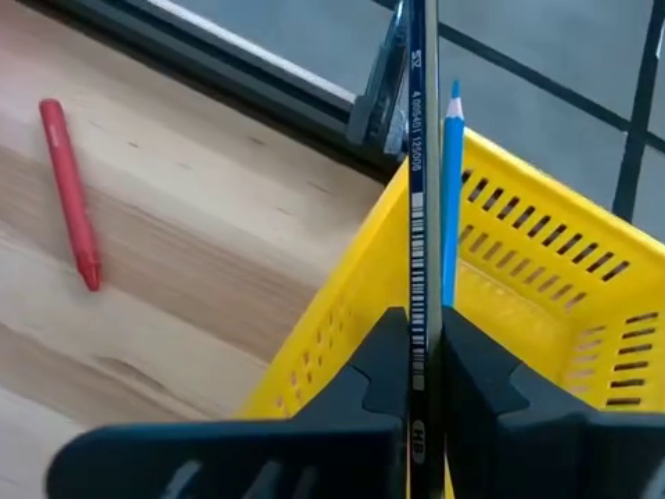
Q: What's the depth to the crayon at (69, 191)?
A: 18.4 cm.
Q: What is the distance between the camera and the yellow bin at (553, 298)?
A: 18.5 cm.
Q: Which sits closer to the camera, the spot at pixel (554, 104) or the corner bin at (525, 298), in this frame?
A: The corner bin at (525, 298).
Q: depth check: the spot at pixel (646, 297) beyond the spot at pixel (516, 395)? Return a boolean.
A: True
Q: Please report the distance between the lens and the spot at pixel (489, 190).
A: 16.5 cm.
